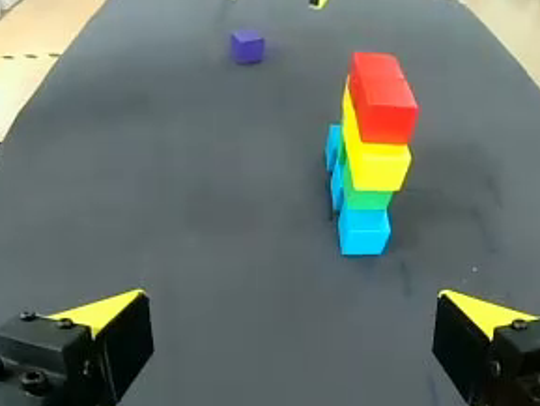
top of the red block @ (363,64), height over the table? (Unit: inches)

5

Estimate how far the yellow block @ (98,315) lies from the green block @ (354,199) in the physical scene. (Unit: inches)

8

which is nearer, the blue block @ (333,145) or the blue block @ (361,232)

blue block @ (361,232)

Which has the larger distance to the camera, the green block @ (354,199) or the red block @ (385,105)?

green block

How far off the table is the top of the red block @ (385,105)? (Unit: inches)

5

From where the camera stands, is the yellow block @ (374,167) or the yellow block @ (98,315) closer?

yellow block @ (98,315)

